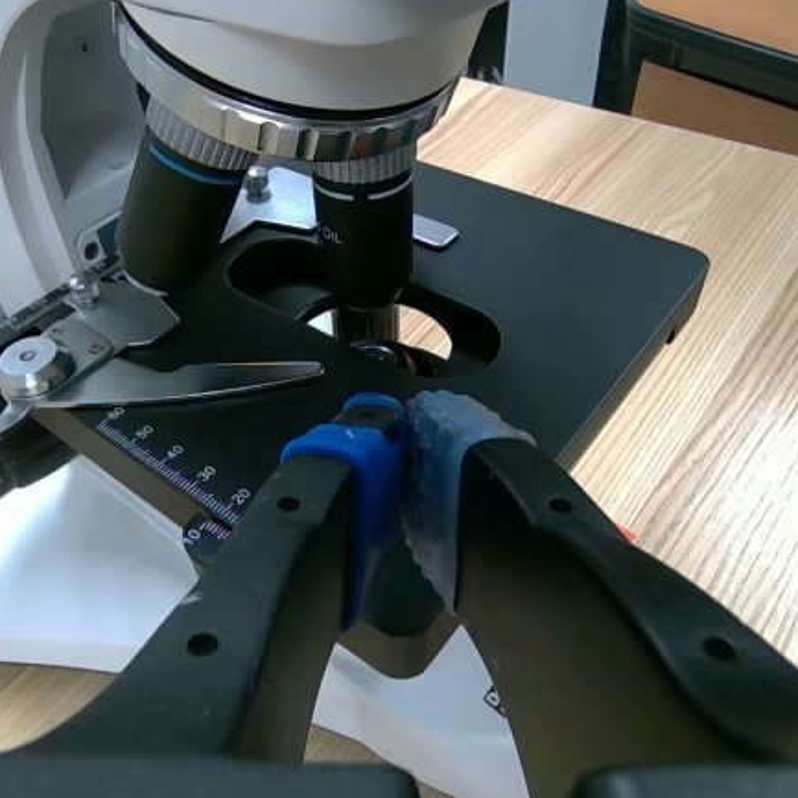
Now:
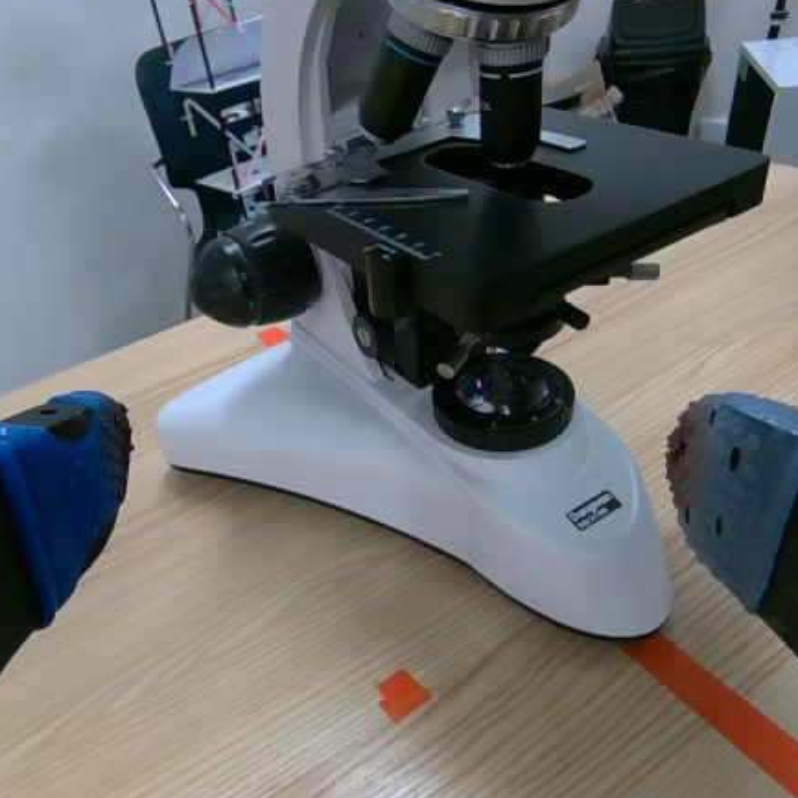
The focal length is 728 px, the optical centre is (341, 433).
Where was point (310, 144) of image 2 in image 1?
[39, 239]
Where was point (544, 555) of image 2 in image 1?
[467, 758]
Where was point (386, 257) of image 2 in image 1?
[224, 551]
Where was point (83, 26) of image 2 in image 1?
out of view
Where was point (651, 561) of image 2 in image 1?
hidden
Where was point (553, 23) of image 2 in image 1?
[433, 112]
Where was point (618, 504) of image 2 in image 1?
hidden
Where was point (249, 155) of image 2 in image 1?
out of view
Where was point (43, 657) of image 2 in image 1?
out of view
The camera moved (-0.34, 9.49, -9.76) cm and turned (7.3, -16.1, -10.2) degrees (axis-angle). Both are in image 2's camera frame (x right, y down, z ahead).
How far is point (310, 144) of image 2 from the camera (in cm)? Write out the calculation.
Same point in image 1: (39, 239)
Lens distortion: small
With the camera's turn undone = (39, 239) rotated by (-7.3, 16.1, 10.2) degrees = (290, 317)
Parallax in y = 317 − 144 = 173 px
Pixels from centre = 317 − 433 = -116 px
Depth = (focal length × move down − pixels from centre × move ahead) / parallax = (728 × 9.49 − (-116) × (-9.76)) / 173 = (6908.72 − 1132.16) / 173 = 5776.56 / 173 = 33.4 cm
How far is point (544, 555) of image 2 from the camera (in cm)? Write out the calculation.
Same point in image 1: (467, 758)
Lens distortion: small
With the camera's turn undone = (467, 758) rotated by (-7.3, 16.1, 10.2) degrees = (631, 952)
Parallax in y = 952 − 555 = 397 px
Pixels from centre = 952 − 433 = 519 px
Depth = (focal length × move down − pixels from centre × move ahead) / parallax = (728 × 9.49 − 519 × (-9.76)) / 397 = (6908.72 − (-5065.44)) / 397 = 11974.16 / 397 = 30.2 cm
